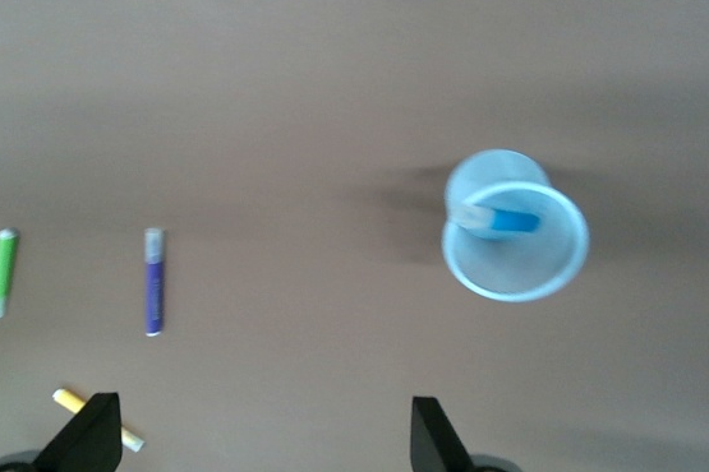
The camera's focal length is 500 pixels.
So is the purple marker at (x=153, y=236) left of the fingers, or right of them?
left
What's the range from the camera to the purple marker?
50.8 cm
